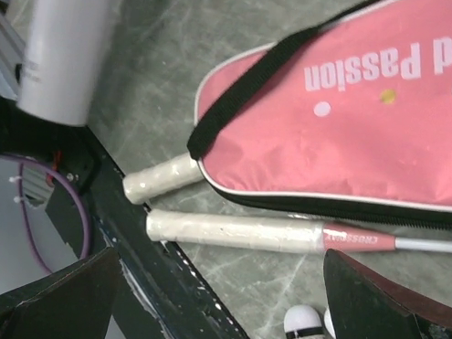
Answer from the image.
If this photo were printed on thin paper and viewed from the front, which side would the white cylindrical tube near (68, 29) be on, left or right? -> left
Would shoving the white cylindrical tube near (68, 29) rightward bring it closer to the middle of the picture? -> yes
